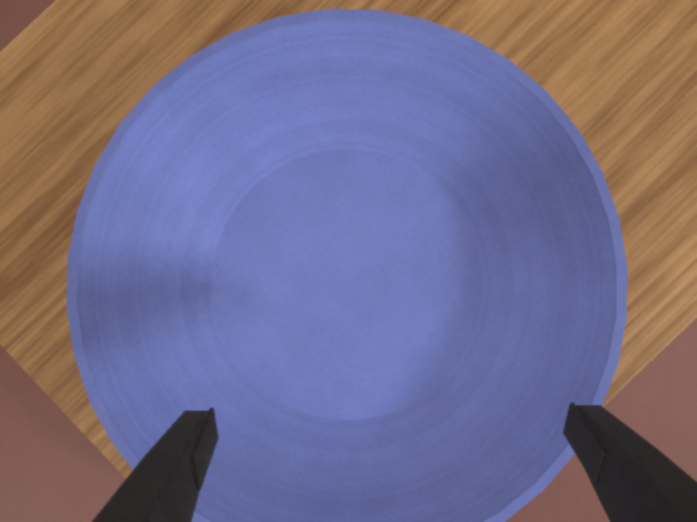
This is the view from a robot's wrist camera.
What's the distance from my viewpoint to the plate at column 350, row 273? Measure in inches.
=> about 5.8 in
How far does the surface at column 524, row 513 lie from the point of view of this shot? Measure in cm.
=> about 15.1 cm
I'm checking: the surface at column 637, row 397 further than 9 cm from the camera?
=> yes
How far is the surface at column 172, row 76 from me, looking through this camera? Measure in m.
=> about 0.128 m
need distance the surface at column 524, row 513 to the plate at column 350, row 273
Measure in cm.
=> about 10.1 cm
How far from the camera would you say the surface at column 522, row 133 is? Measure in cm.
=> about 13.3 cm
